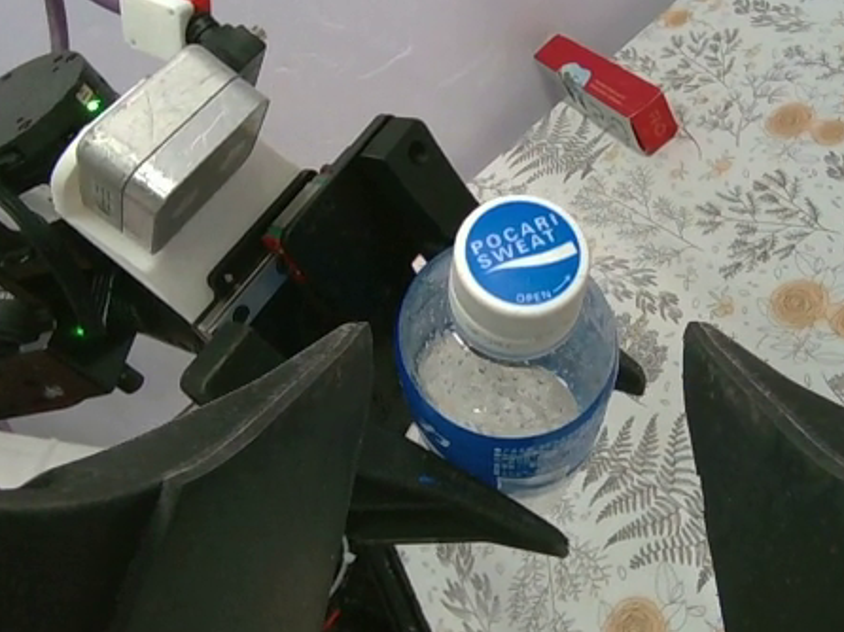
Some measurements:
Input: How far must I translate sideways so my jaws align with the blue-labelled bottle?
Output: left by 0.4cm
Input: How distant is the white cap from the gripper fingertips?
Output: 1.7cm
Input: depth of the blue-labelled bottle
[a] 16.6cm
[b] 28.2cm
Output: [a]
